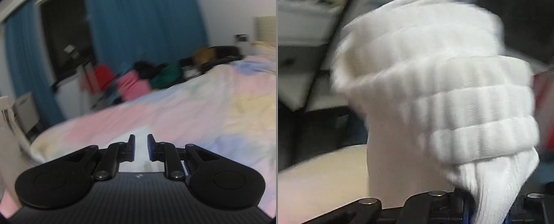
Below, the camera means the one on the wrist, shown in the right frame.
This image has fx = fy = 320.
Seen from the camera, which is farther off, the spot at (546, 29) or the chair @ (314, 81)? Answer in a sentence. The spot at (546, 29) sits farther back.
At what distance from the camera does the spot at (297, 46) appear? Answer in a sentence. It's 1.31 metres away.
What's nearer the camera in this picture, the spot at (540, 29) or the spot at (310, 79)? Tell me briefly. Closer: the spot at (310, 79)
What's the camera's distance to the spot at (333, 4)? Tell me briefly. Looks like 1.62 metres.
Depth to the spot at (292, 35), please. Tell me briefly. Approximately 1.25 metres.
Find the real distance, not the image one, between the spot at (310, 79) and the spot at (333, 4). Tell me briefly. Around 0.60 metres.
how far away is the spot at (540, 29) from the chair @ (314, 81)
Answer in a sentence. I get 1.22 metres.
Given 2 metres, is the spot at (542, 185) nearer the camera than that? Yes.
